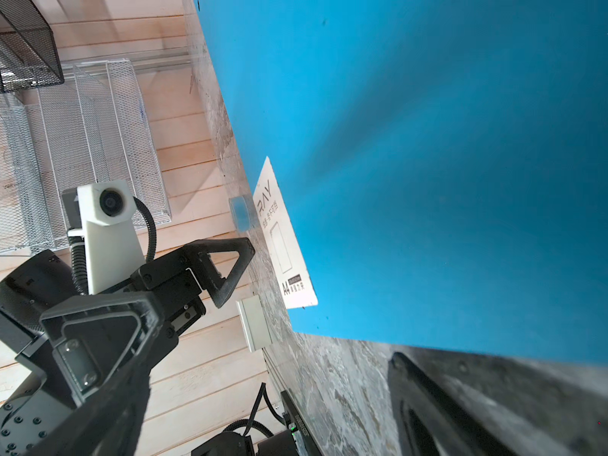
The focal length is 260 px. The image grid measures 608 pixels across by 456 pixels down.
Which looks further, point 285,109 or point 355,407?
point 355,407

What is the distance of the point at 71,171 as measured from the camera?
478 millimetres

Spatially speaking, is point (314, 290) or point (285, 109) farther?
point (314, 290)

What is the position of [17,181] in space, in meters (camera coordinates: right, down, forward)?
(-0.606, -0.092, 0.451)

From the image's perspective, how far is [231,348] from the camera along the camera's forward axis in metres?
0.627

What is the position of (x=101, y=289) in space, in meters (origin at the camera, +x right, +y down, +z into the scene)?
(-0.157, 0.045, 0.177)

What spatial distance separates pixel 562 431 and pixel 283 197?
0.378 feet

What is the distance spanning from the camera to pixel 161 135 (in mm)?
614

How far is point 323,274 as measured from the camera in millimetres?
125

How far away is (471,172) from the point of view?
0.192 feet

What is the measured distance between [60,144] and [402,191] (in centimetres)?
70.2

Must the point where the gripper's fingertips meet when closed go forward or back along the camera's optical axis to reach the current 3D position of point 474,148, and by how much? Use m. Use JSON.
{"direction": "back", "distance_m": 0.037}

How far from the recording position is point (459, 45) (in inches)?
2.12

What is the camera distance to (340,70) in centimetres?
7.7

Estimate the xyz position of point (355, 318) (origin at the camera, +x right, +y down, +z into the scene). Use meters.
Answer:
(0.020, 0.035, 0.110)

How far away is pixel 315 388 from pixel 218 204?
506 mm

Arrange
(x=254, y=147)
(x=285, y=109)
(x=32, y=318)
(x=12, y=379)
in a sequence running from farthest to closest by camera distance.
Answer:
(x=12, y=379) → (x=32, y=318) → (x=254, y=147) → (x=285, y=109)

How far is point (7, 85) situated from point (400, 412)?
0.714 meters

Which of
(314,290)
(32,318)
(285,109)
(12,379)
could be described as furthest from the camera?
(12,379)

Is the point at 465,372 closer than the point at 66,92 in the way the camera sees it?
Yes

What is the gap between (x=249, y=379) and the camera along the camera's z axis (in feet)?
2.083

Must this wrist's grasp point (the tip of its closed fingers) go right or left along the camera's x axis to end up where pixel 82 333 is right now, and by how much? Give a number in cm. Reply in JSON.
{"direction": "left", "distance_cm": 11.2}

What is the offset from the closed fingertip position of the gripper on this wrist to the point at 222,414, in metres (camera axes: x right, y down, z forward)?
(-0.185, 0.377, 0.512)

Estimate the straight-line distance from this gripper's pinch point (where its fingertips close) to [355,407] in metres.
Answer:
0.106

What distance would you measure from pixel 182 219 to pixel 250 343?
350mm

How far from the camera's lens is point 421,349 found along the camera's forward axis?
10.0cm

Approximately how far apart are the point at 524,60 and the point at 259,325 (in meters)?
0.461
